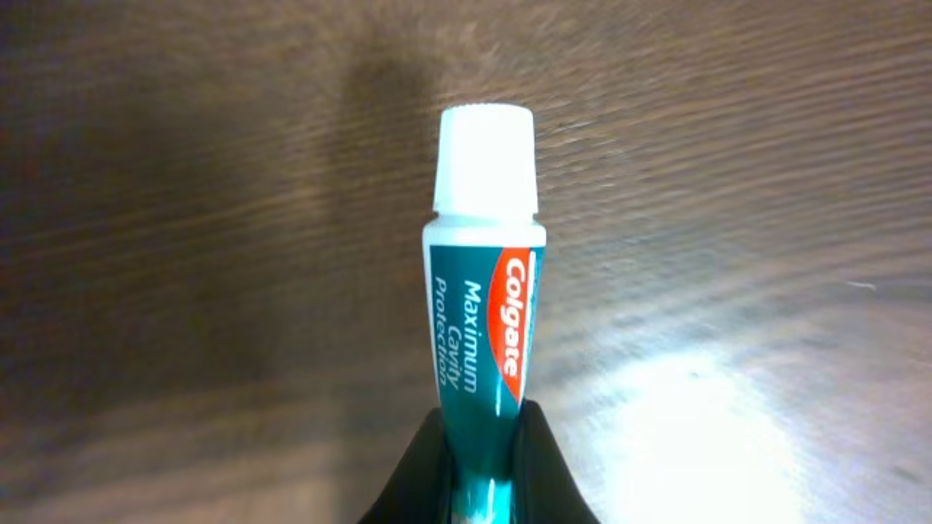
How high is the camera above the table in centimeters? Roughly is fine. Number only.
11
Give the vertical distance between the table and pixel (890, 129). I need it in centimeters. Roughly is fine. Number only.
0
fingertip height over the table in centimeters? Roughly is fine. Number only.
2
